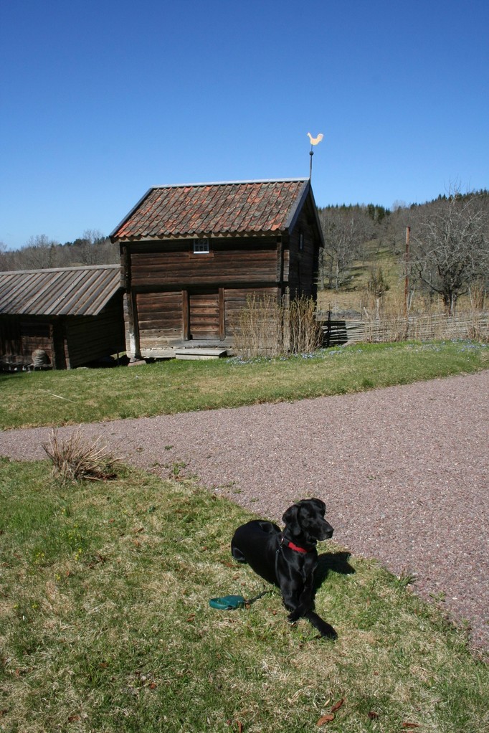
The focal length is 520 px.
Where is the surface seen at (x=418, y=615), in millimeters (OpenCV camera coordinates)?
(1289, 1842, 3863)

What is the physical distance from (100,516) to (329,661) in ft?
10.5

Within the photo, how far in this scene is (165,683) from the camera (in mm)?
3381

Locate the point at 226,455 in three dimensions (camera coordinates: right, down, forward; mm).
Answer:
(-250, 1263, 7430)

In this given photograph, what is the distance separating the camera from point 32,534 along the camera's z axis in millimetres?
5414

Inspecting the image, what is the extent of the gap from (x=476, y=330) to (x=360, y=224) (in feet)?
148

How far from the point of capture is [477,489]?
590 cm

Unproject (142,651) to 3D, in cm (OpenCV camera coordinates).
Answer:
(-72, 202, 369)

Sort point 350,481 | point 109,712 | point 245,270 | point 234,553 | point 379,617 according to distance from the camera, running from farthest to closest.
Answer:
point 245,270, point 350,481, point 234,553, point 379,617, point 109,712

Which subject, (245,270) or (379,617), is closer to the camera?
(379,617)

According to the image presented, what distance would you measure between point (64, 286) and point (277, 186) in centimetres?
840

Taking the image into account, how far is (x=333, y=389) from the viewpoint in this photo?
10.9 meters

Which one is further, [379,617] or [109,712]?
[379,617]

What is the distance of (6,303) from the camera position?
18578 millimetres

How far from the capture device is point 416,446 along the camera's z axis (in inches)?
289

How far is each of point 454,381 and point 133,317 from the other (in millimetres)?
10717

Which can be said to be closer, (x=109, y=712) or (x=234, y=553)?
(x=109, y=712)

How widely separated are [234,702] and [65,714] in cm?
104

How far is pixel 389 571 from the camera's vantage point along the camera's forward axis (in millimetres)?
4426

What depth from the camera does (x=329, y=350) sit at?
16.7 metres

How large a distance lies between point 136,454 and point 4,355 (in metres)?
13.7

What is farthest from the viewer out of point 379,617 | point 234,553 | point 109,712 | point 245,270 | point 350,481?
point 245,270

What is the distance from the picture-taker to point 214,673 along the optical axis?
3.44 meters
